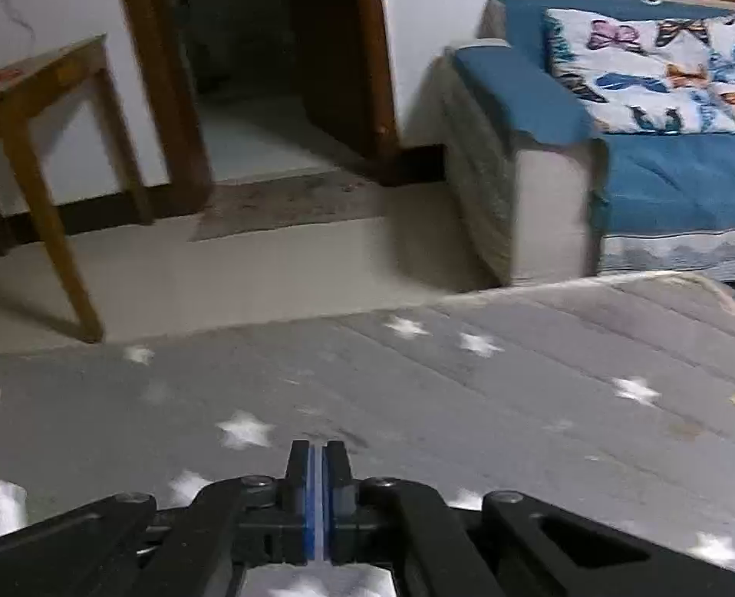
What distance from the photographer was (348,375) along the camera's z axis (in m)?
0.359

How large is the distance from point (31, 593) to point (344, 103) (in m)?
2.396

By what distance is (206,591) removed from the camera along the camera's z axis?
0.201 feet

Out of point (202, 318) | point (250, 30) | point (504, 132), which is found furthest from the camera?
point (250, 30)

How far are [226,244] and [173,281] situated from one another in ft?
0.816

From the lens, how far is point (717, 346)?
34.0 centimetres

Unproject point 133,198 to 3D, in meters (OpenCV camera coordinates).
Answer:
(-0.915, -0.400, 2.087)

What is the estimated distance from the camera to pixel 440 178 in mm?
2102

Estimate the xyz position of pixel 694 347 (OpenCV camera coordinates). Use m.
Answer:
(0.225, 0.031, 0.343)

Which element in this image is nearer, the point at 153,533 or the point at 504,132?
the point at 153,533

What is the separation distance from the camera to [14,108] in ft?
3.736

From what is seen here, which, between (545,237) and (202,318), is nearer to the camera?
(545,237)

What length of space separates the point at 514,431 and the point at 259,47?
3860 mm

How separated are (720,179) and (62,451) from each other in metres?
1.530

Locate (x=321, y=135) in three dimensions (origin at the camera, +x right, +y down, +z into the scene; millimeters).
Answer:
(-212, -793, 2682)

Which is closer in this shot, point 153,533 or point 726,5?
point 153,533

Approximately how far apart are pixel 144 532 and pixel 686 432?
1.005 feet

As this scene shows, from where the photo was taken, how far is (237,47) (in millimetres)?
3616

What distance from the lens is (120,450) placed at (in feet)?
1.056

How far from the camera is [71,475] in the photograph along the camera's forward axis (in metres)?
0.307

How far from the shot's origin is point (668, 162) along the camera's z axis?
51.71 inches

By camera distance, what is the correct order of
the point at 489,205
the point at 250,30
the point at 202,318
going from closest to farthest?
the point at 489,205, the point at 202,318, the point at 250,30

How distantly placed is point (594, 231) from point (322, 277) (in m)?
0.794
